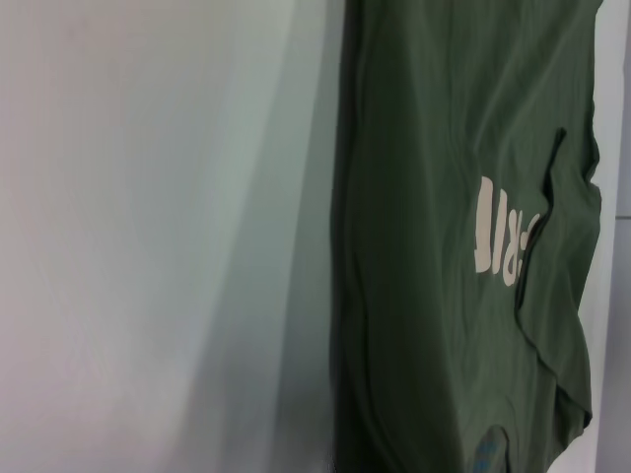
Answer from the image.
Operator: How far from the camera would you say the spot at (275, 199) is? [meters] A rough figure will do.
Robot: Maybe 0.18 m.
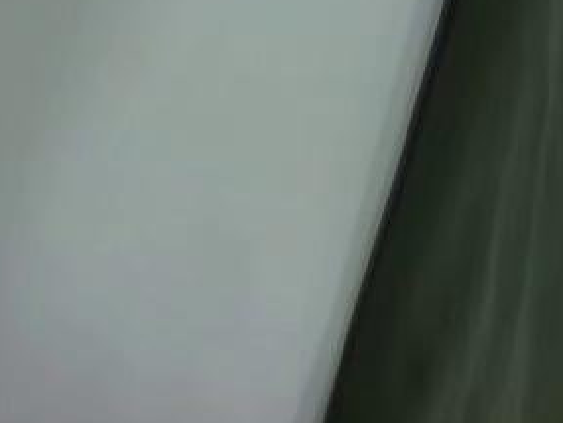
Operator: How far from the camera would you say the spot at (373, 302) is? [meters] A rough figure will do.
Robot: Maybe 0.22 m.
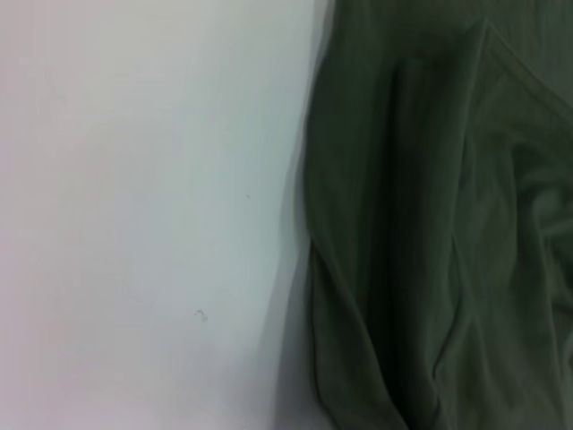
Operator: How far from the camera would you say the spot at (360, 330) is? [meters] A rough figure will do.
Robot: Maybe 0.20 m.
